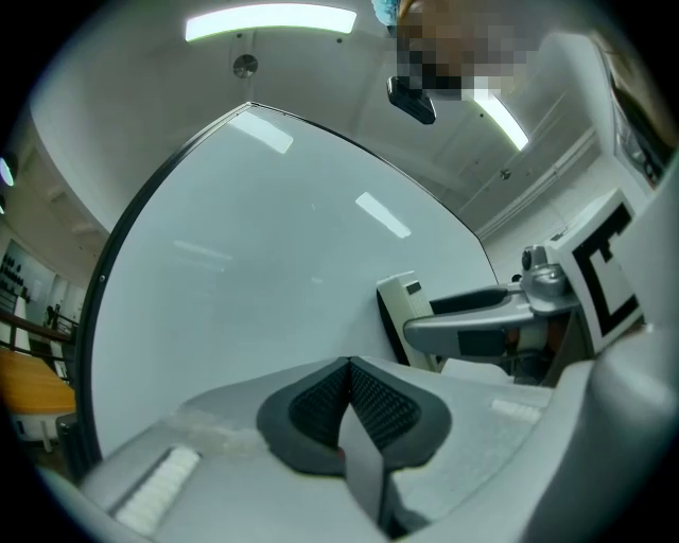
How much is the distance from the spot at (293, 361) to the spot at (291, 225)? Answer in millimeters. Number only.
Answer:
147
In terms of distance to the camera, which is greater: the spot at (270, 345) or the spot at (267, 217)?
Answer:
spot at (267, 217)
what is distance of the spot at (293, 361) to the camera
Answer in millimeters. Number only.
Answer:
126
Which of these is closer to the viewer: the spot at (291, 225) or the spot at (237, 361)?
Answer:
spot at (237, 361)
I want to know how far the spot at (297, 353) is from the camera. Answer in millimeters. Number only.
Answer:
130
